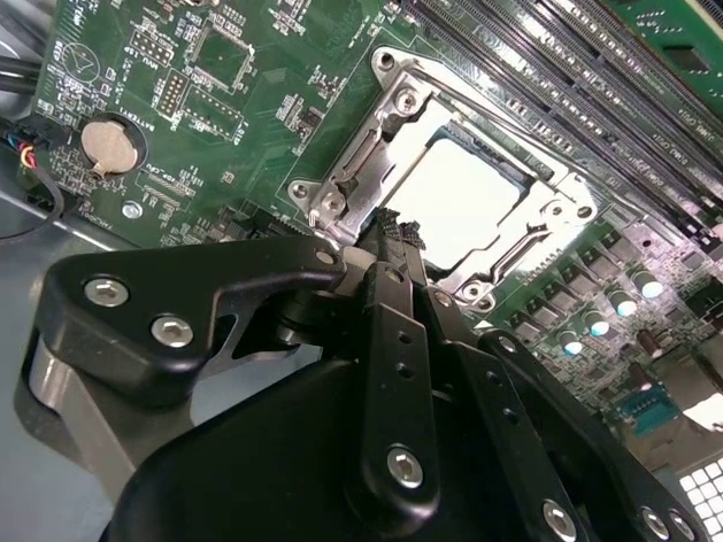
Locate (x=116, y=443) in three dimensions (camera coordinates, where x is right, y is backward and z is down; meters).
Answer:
(-0.034, -0.062, 0.024)

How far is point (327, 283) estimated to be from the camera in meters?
0.107

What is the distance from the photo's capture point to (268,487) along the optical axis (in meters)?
0.059

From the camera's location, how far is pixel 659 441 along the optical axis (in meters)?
0.221

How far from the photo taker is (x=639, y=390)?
0.745 feet

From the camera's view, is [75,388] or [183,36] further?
[183,36]

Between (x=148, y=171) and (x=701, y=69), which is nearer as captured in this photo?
(x=701, y=69)

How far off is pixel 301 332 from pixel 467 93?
9.7 centimetres

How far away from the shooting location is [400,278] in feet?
0.405

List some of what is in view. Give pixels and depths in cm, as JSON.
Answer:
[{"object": "cpu cover", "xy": [371, 169], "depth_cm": 16.2}, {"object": "coin battery", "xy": [102, 145], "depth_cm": 16.1}]

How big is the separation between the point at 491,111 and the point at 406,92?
3.0 cm

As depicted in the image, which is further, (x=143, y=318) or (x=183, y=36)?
(x=183, y=36)

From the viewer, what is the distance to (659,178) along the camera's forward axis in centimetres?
16.3

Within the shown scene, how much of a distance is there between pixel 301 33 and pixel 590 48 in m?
0.090

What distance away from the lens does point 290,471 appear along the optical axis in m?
0.062

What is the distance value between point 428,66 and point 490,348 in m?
0.092

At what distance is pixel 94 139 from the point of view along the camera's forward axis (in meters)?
0.160

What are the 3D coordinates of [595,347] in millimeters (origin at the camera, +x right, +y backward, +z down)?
(110, -214, 36)
